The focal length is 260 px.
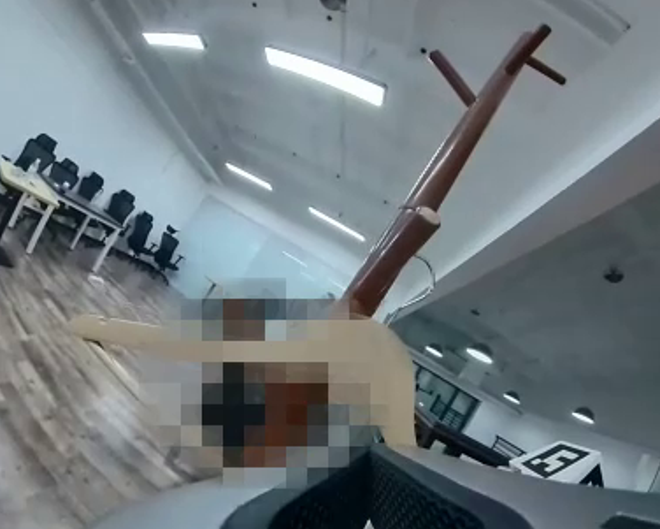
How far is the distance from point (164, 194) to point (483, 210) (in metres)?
6.15

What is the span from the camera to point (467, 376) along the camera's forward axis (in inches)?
199.68

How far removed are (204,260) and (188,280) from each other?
0.53 metres

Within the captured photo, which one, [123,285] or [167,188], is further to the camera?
[167,188]

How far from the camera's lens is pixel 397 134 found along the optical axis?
3.22 meters

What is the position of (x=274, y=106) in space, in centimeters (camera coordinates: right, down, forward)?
(-88.5, -248.6, 399.8)

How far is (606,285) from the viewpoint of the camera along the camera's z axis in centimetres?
219.8

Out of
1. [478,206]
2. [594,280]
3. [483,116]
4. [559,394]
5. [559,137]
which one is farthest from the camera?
[559,394]

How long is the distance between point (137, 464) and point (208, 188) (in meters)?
6.52

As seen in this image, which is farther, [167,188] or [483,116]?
[167,188]

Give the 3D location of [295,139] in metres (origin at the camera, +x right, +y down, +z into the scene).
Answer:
(-0.606, -2.158, 4.533)

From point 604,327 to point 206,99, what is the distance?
296.73 inches

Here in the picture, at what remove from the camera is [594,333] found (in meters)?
2.80

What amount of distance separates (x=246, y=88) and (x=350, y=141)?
1.85m

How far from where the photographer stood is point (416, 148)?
10.572 feet

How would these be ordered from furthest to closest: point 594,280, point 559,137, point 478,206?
1. point 478,206
2. point 594,280
3. point 559,137

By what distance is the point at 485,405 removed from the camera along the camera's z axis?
15.683 feet

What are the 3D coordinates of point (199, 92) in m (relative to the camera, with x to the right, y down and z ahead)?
(-2.379, -3.172, 4.384)

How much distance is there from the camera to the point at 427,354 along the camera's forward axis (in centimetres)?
528.2

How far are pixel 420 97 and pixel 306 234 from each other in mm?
3663

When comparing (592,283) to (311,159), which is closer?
(592,283)

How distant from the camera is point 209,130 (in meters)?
5.29

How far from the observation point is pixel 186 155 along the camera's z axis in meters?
5.58
